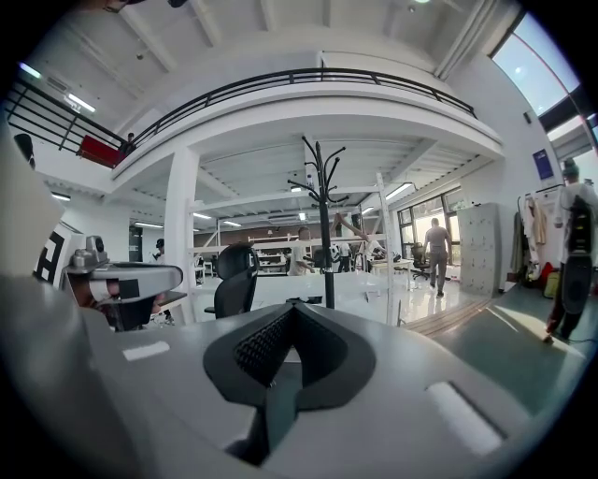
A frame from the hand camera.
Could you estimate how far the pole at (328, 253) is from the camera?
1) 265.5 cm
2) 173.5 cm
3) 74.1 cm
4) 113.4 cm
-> 3
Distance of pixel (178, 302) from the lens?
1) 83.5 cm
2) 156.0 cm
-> 1
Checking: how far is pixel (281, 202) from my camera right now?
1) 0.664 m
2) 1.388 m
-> 2
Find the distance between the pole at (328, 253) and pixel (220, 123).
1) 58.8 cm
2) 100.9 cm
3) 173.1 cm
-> 3
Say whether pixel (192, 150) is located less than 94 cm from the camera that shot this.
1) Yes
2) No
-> 2
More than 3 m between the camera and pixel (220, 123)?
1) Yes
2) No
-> 2
